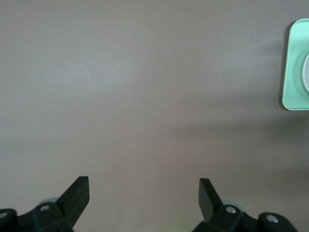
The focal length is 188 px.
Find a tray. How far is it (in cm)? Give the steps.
Position in the image: (293, 72)
Edges: (294, 22), (294, 110)
Size in the image = 110 - 22 = 88 px
True size: about 26.0 cm
Depth = focal length * true size / size in the image = 188 * 26.0 / 88 = 55.5 cm
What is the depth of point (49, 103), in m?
0.59
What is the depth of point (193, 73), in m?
0.57
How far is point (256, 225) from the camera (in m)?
0.10
